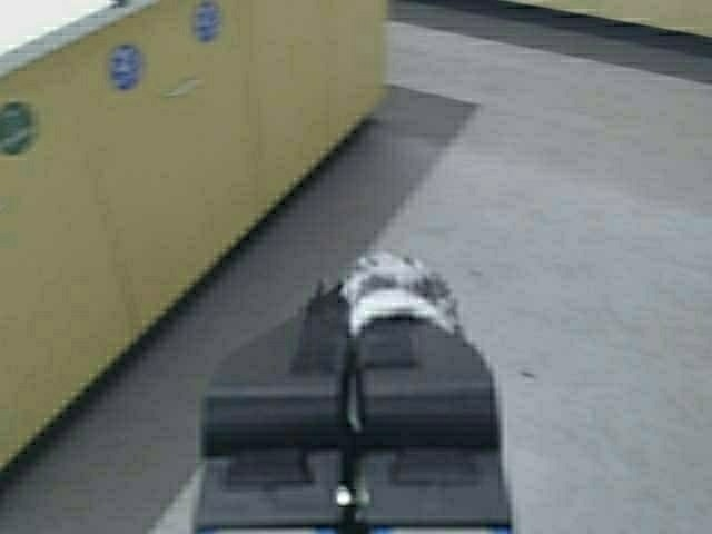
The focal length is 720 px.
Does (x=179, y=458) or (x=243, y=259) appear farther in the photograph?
(x=243, y=259)

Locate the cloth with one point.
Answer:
(395, 292)

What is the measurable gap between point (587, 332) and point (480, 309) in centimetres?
29.1

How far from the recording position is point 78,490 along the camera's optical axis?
148.6 centimetres

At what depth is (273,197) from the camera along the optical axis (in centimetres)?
214.1

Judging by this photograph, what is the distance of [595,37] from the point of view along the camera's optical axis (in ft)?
11.549

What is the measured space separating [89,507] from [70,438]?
19.3 cm

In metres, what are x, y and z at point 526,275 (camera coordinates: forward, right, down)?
(2.073, 0.412, 0.063)

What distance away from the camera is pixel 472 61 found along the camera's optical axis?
10.659ft

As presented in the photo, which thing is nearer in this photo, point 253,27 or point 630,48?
point 253,27

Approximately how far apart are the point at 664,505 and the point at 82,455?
1.248 meters

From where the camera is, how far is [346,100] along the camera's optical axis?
7.933 ft

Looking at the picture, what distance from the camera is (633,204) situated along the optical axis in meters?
2.376

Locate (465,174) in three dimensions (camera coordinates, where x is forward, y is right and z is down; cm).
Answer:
(249.4, 28.2, -27.8)

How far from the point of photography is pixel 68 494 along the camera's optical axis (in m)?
1.478

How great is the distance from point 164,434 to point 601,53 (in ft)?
8.833

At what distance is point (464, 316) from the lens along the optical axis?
75.67 inches

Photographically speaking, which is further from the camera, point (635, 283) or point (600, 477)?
point (635, 283)
